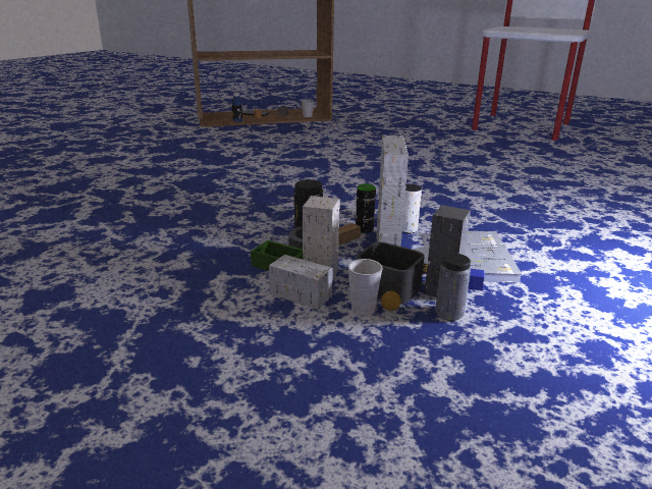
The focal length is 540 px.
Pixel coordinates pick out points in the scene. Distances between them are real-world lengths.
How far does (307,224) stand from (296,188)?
0.25m

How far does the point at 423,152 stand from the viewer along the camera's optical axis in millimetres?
2296

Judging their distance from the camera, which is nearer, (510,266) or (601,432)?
(601,432)

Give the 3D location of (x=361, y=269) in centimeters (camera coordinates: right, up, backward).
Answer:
(7.6, -5.4, -116.1)

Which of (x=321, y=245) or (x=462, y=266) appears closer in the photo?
(x=462, y=266)

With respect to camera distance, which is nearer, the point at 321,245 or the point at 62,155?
the point at 321,245

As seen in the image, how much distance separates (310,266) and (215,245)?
376 millimetres

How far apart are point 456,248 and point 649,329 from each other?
0.43 m

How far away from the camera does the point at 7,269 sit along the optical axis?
51.66 inches

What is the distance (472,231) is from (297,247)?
1.626ft

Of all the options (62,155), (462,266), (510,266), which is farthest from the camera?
(62,155)

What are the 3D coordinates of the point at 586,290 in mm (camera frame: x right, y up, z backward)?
(610, -109, -1257)

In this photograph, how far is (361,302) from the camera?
1.13m

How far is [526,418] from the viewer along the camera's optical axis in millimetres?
881

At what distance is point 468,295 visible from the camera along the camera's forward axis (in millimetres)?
1229

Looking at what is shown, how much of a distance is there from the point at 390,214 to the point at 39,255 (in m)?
0.91

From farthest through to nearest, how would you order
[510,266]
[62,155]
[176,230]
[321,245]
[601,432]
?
[62,155]
[176,230]
[510,266]
[321,245]
[601,432]

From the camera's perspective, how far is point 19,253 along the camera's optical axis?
139.2 cm

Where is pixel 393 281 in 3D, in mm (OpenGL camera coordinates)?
(148, -81, -1173)

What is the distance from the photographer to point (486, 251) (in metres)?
1.39

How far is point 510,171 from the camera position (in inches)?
81.46

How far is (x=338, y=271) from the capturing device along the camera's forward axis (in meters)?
1.33

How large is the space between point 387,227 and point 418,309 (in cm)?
24.0
